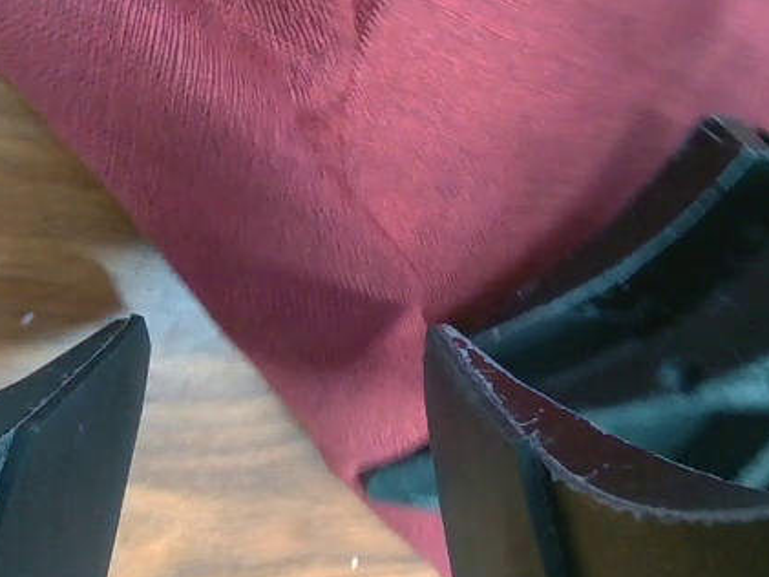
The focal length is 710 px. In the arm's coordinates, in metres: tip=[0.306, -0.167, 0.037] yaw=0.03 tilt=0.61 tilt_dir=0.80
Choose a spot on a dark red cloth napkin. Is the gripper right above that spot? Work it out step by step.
Dark red cloth napkin: pixel (373, 33)
Going straight down, the gripper lands at: (252, 301)
Offset right in the image: about 0.031 m
Offset up in the image: about 0.057 m
Image right, in the arm's axes = (cos(yaw), sin(yaw)) = (cos(0.03), sin(0.03)) = (1.000, 0.030)
Image up, in the arm's axes = (-sin(yaw), cos(yaw)) = (-0.030, 1.000)
Move = offset right * image right + offset up * image up = 0.031 * (1.000, 0.030) + 0.057 * (-0.030, 1.000) = (0.029, 0.058) m
New position = tip + move = (0.306, -0.167) + (0.029, 0.058) = (0.335, -0.109) m
Length of the move = sqrt(0.029^2 + 0.058^2) = 0.065 m
Lined up (within 0.02 m)? 0.065 >= 0.02, so no
